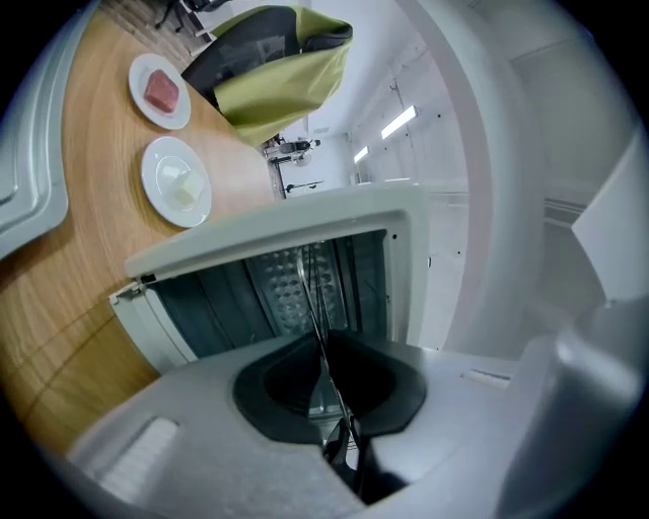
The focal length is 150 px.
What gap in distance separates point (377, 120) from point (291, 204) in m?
4.73

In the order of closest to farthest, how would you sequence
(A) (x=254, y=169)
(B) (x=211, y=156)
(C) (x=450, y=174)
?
1. (B) (x=211, y=156)
2. (A) (x=254, y=169)
3. (C) (x=450, y=174)

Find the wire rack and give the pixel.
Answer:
(309, 289)

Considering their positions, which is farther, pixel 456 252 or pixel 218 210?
pixel 456 252

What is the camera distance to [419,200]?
0.08 m

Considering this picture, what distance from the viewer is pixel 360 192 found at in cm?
7.9

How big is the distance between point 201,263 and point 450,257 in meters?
3.59

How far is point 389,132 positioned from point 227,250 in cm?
371.8

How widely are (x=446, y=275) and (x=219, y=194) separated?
3744mm

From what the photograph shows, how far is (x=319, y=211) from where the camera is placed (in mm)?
80

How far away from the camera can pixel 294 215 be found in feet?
0.26

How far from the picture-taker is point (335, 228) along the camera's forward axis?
0.09 meters

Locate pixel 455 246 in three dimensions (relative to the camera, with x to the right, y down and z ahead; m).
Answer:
(2.500, -0.210, 2.374)

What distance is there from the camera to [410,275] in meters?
0.10

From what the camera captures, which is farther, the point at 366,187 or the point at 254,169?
the point at 254,169

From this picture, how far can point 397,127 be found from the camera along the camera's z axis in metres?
2.17

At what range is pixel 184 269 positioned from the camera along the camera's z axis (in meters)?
0.09

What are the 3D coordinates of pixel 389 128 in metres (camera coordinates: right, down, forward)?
(1.317, -2.574, 2.366)
